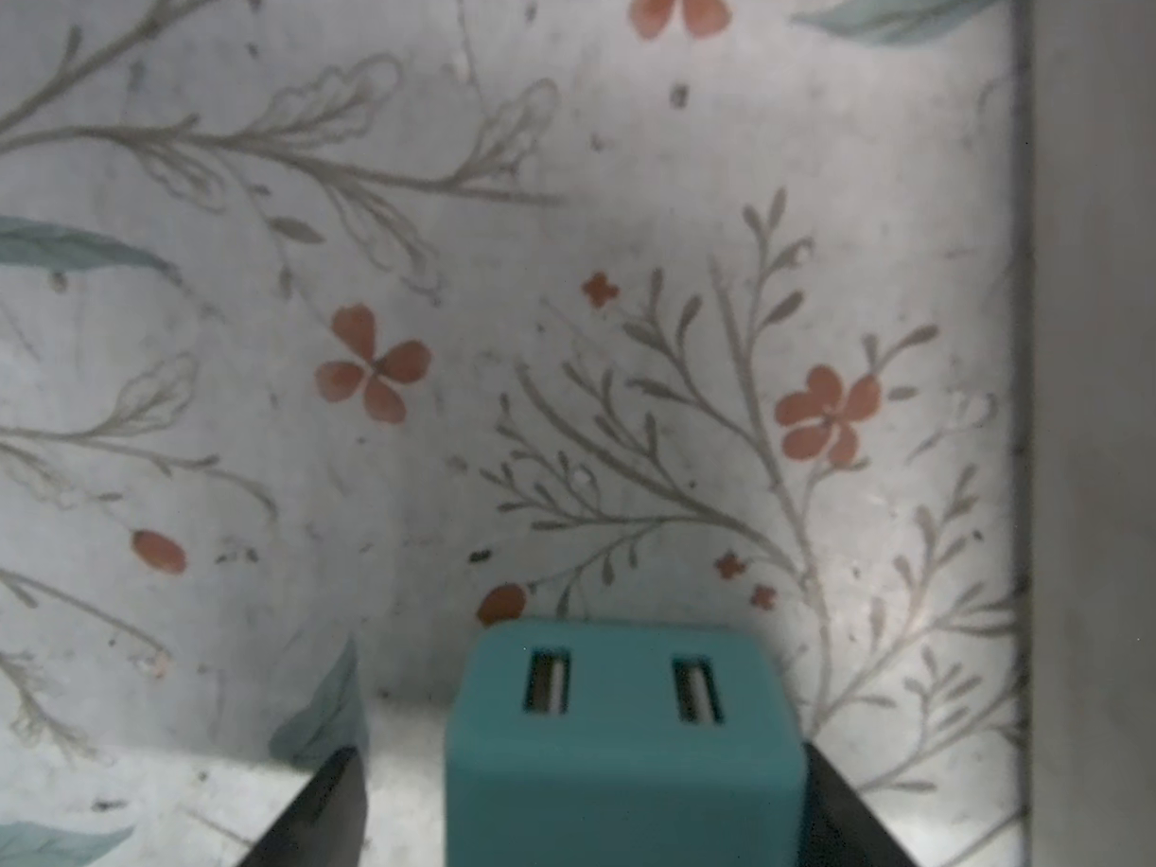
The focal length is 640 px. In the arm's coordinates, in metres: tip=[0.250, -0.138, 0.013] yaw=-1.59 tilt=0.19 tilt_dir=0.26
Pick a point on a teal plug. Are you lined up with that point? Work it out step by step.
Teal plug: pixel (622, 744)
Spot straight below the gripper: (565, 788)
Error right in the picture ≈ 0.008 m
Error up in the picture ≈ 0.022 m
Picture right, in the arm's axes = (cos(yaw), sin(yaw)) = (cos(-1.59), sin(-1.59)) = (-0.019, -1.000)
Picture up, in the arm's axes = (-sin(yaw), cos(yaw)) = (1.000, -0.019)
Move = error right · picture right + error up · picture up = 0.008 · (-0.019, -1.000) + 0.022 · (1.000, -0.019) = (0.022, -0.008) m
New position = tip + move = (0.250, -0.138) + (0.022, -0.008) = (0.272, -0.146) m
Length of the move = √(0.022² + (-0.008)²) = 0.023 m
Lined up (within 0.02 m)? 0.023 ≥ 0.02, so no
